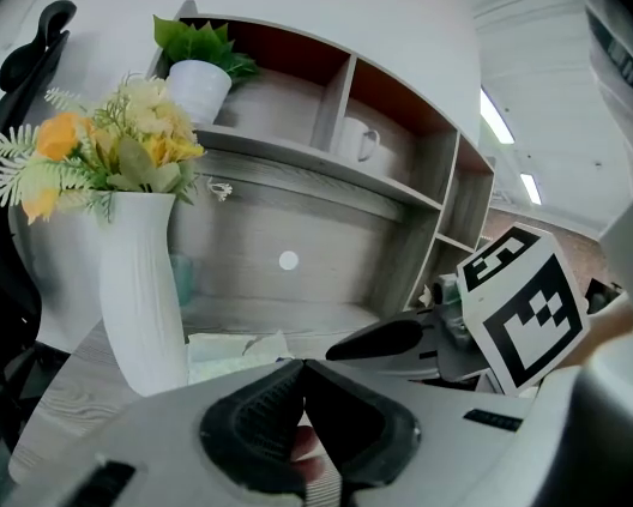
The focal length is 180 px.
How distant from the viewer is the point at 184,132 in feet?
0.407

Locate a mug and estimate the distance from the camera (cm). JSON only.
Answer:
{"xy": [357, 143], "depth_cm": 31.2}

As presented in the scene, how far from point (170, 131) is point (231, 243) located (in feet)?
0.979

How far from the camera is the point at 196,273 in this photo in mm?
372

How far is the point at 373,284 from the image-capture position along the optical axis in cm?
56.0

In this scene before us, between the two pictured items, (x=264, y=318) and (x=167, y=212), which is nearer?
(x=167, y=212)

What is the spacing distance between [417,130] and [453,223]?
0.347 m

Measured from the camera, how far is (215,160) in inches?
12.37

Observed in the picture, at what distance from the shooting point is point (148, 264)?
0.385 feet

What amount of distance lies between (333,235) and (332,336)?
0.806 ft

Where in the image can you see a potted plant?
(199, 76)

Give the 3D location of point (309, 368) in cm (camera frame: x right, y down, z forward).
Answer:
(-0.3, 6.7, 9.3)

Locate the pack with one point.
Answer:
[231, 354]

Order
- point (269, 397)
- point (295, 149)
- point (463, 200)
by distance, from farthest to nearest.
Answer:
point (463, 200)
point (295, 149)
point (269, 397)

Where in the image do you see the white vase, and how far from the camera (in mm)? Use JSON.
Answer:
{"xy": [146, 291], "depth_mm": 117}

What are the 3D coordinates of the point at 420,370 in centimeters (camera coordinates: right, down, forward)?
(6.6, 7.1, 9.1)

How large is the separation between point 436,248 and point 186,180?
73.0 centimetres

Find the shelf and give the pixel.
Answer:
(313,171)

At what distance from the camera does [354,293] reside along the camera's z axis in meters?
0.544

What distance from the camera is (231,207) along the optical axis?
365mm

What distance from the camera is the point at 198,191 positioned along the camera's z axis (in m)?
0.329
